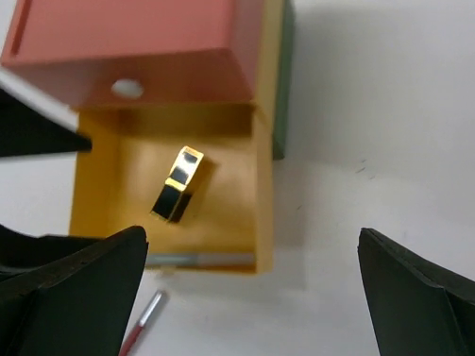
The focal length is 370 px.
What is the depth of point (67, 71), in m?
0.276
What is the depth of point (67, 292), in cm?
9.1
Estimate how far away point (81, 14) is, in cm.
27.1
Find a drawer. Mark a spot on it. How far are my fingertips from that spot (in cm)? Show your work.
Where the fingertips would meet: pixel (250, 235), depth ≈ 14.9 cm
Drawer: pixel (167, 32), depth ≈ 24.7 cm
Forward = object depth - fingertip depth = 24.7 - 14.9 = 9.8 cm
Right of the fingertips ≈ -6.0 cm
Down from the fingertips ≈ -12.3 cm
Straight-line distance = √(forward² + right² + down²) = √(9.8² + (-6.0)² + (-12.3)²) = 16.8 cm
